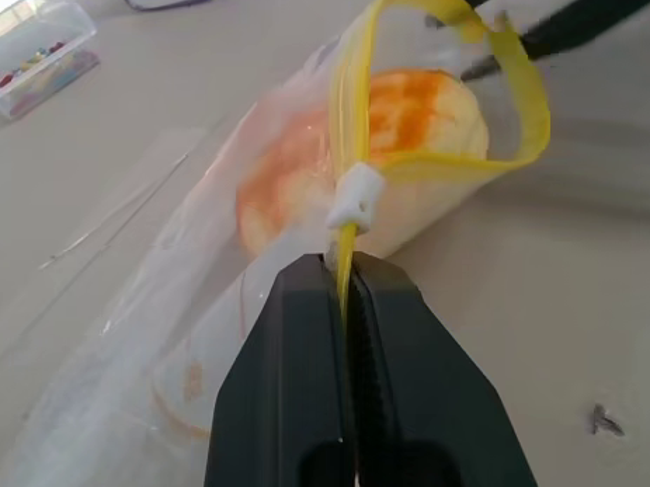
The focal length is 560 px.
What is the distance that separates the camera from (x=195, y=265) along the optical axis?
22.3 centimetres

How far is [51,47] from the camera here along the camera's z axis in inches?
15.74

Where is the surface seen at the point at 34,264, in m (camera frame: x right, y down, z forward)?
(-0.143, 0.011, 0.259)

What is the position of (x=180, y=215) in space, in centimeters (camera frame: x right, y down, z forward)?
(-6.7, -1.3, 24.9)

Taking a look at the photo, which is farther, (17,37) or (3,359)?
(17,37)

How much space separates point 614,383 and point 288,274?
109 millimetres

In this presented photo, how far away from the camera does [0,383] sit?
212 mm

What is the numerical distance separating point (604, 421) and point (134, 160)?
247 millimetres

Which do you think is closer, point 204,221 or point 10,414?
point 10,414

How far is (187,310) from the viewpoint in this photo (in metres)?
0.21

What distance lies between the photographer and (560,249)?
0.18 meters

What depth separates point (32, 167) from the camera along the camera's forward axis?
32.5 cm

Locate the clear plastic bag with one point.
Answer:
(156,351)

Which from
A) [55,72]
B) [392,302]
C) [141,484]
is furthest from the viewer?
[55,72]

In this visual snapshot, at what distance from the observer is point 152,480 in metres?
0.17

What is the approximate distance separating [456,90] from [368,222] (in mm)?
99

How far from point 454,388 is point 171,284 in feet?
0.57

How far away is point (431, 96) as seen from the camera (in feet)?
0.57
